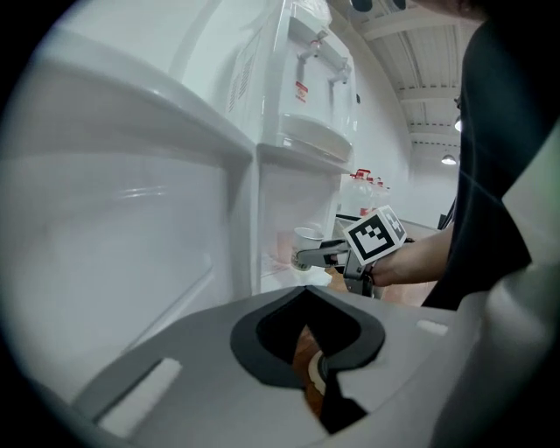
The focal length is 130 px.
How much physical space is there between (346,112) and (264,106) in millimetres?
285

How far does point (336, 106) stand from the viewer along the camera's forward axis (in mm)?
276

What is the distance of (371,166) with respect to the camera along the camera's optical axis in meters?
1.359

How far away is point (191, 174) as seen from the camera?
0.369ft

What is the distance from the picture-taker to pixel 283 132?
0.613ft

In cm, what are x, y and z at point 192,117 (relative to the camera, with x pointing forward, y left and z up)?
(6.5, 6.2, 7.4)

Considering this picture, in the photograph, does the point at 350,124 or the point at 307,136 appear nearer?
the point at 307,136

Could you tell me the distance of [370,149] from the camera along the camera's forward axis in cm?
127.8

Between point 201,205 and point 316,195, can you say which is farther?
point 316,195

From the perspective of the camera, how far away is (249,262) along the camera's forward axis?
228 mm

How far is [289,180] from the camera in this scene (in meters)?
0.296

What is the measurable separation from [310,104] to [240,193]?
260mm

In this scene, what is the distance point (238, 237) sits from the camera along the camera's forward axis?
0.211 m

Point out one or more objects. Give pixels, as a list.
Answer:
- cup (306, 235)

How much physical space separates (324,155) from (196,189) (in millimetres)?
247

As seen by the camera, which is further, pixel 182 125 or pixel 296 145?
pixel 296 145

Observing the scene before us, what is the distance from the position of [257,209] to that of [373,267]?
0.690ft

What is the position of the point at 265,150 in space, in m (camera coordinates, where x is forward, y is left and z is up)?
(0.199, 0.028, 0.120)
